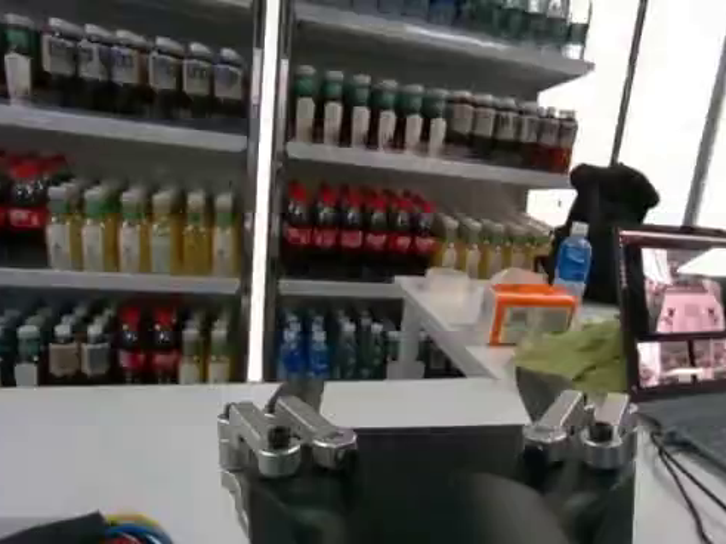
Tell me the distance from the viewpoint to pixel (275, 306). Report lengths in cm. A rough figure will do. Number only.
127
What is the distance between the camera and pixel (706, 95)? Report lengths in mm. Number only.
2162
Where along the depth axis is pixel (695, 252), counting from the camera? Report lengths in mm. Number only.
667
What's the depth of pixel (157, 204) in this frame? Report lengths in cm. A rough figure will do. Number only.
126
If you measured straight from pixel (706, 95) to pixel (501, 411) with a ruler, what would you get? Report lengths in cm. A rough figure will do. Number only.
238
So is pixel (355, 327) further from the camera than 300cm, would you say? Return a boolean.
false
